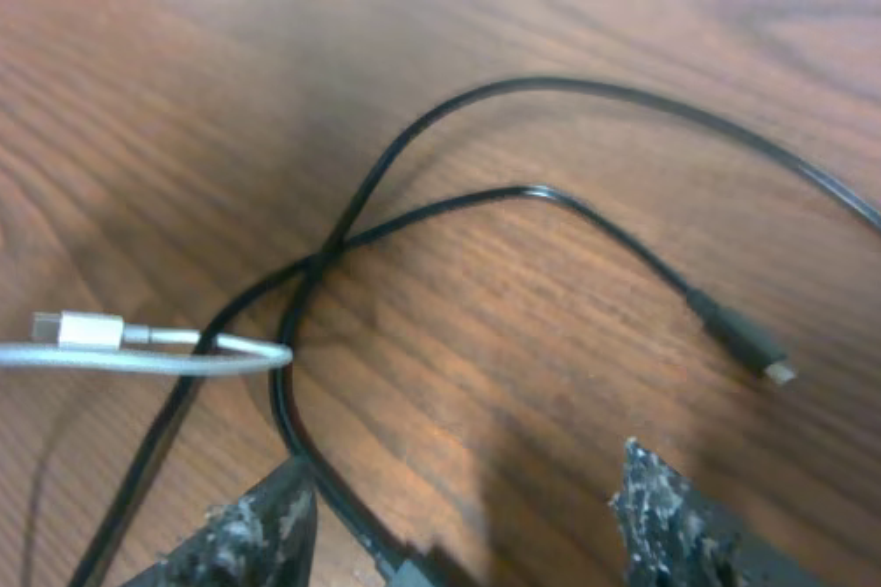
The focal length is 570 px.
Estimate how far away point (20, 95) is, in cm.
28.3
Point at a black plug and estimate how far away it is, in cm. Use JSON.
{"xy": [732, 330], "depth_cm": 16.3}
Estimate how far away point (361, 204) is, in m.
0.211
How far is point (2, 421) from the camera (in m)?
0.187
